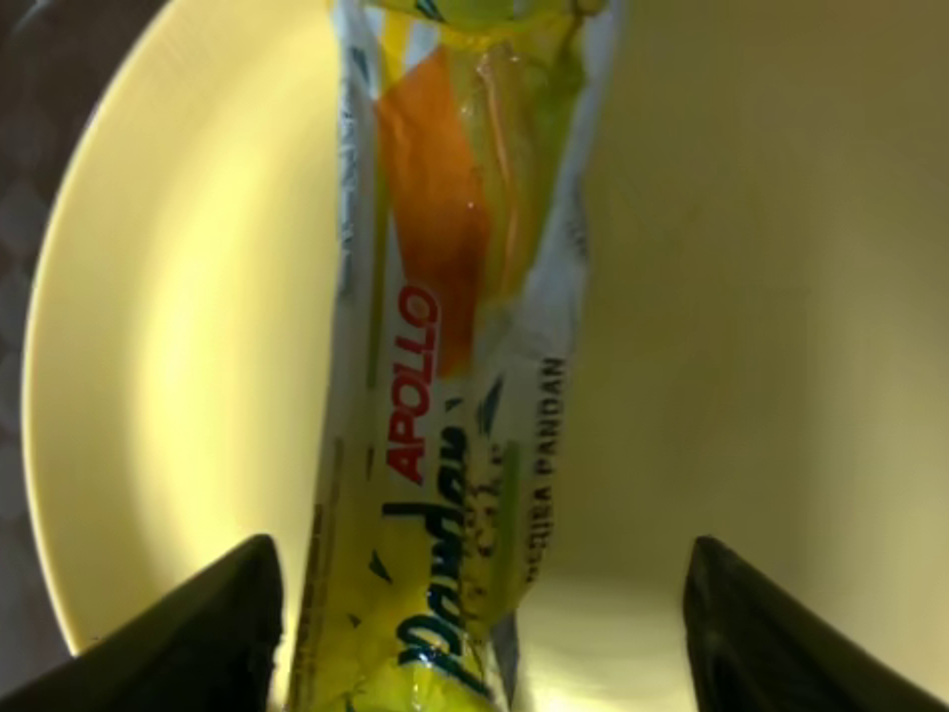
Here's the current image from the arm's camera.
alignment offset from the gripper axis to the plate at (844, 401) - Right by 6.4 centimetres; up by 1.7 centimetres.
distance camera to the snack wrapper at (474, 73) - 9.9 centimetres.
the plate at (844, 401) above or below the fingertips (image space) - Above.
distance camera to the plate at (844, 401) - 11.3 centimetres.
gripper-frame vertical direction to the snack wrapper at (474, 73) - Up.
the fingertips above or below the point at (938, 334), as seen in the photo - Below.
